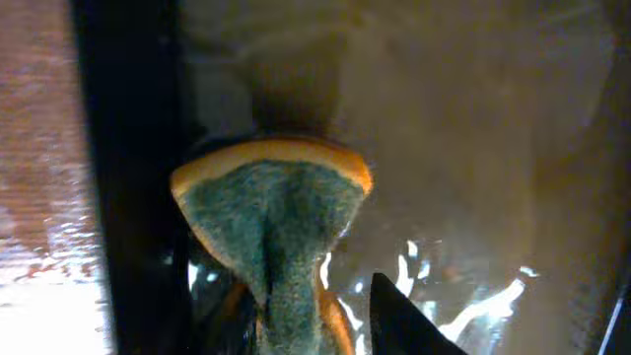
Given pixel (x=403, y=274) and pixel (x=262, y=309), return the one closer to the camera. It looks like pixel (x=262, y=309) is nearer.
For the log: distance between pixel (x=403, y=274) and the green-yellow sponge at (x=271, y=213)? approx 6.2 cm
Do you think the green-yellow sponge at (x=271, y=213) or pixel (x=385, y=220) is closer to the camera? The nearer one is the green-yellow sponge at (x=271, y=213).
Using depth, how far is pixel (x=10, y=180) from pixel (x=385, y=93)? The distance is about 12.2 cm.
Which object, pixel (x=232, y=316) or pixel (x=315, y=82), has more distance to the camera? Pixel (x=315, y=82) lies farther out.
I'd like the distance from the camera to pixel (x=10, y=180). Roughly 9.9 cm.
